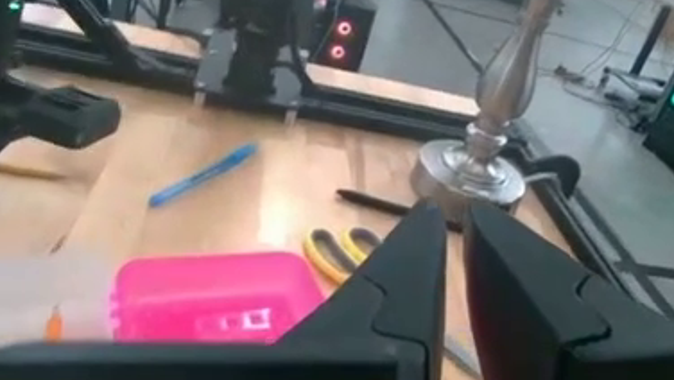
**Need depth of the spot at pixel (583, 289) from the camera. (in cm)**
6.9 cm

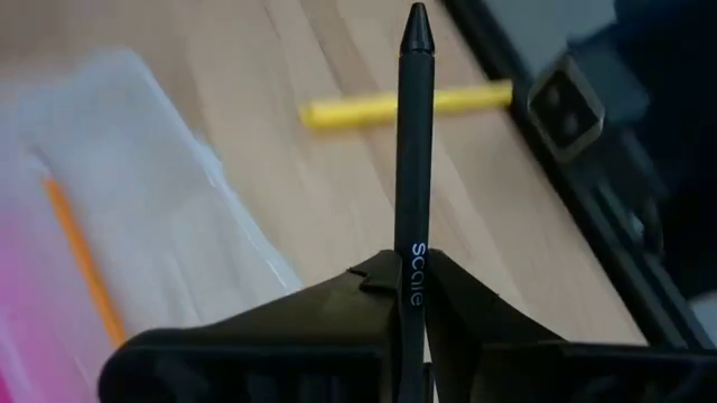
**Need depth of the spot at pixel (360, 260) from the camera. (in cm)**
21.3 cm

